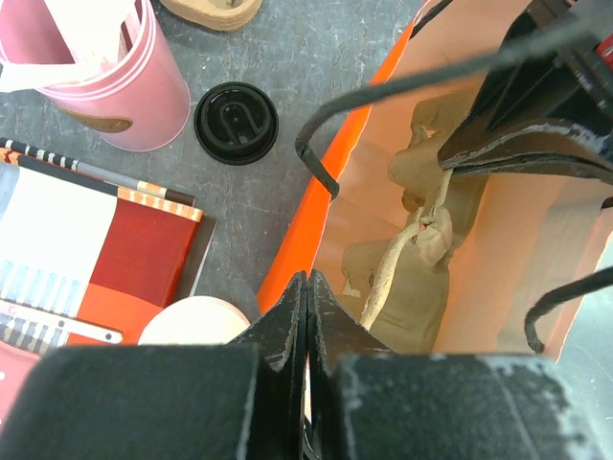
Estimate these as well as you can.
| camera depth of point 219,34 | 16.1 in |
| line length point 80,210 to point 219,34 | 9.3 in |
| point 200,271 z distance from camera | 15.4 in |
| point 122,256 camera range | 14.9 in |
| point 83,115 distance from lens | 11.3 in |
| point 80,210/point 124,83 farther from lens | Point 80,210 |
